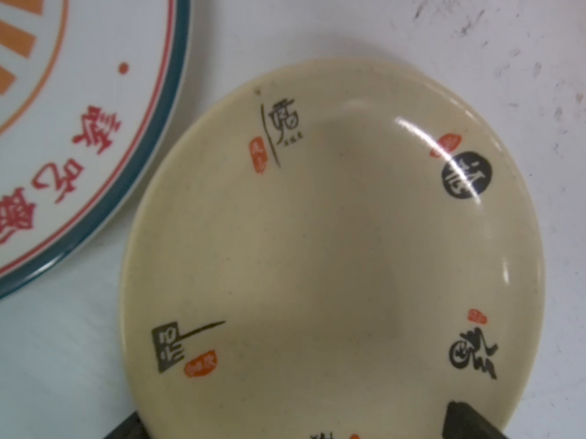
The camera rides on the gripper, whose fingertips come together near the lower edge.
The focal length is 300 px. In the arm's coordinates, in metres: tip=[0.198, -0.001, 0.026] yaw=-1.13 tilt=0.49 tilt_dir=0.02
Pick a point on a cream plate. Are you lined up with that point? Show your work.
Cream plate: pixel (343, 267)
Going straight down, the gripper lands at: (292, 400)
Offset right in the image ≈ 0.020 m
Offset up in the image ≈ 0.046 m
Image right, in the arm's axes = (cos(yaw), sin(yaw)) = (cos(-1.13), sin(-1.13)) = (0.427, -0.904)
Image up, in the arm's axes = (-sin(yaw), cos(yaw)) = (0.904, 0.427)
Move = offset right × image right + offset up × image up = 0.020 × (0.427, -0.904) + 0.046 × (0.904, 0.427) = (0.050, 0.002) m
Goal = tip + move = (0.198, -0.001) + (0.050, 0.002) = (0.248, 0.001) m
Length of the move = √(0.050² + 0.002²) = 0.050 m
Lined up (within 0.02 m)? 0.050 ≥ 0.02, so no
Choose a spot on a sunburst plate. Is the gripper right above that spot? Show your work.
Sunburst plate: pixel (3, 130)
Going straight down, the gripper lands at: (292, 400)
Offset right in the image ≈ -0.083 m
Offset up in the image ≈ 0.084 m
Image right, in the arm's axes = (cos(yaw), sin(yaw)) = (cos(-1.13), sin(-1.13)) = (0.427, -0.904)
Image up, in the arm's axes = (-sin(yaw), cos(yaw)) = (0.904, 0.427)
Move = offset right × image right + offset up × image up = -0.083 × (0.427, -0.904) + 0.084 × (0.904, 0.427) = (0.040, 0.111) m
Goal = tip + move = (0.198, -0.001) + (0.040, 0.111) = (0.238, 0.110) m
Length of the move = √(0.040² + 0.111²) = 0.118 m
Lined up (within 0.02 m)? 0.118 ≥ 0.02, so no
